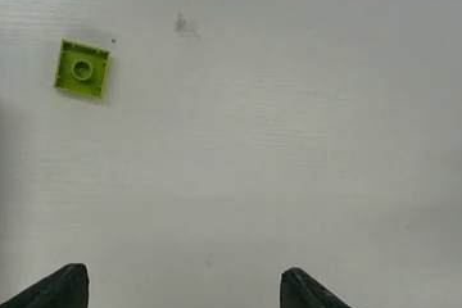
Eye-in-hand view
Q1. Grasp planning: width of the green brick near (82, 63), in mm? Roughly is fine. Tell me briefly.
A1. 31 millimetres or so.

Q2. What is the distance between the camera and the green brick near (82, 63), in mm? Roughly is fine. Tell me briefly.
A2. Somewhere near 327 millimetres.

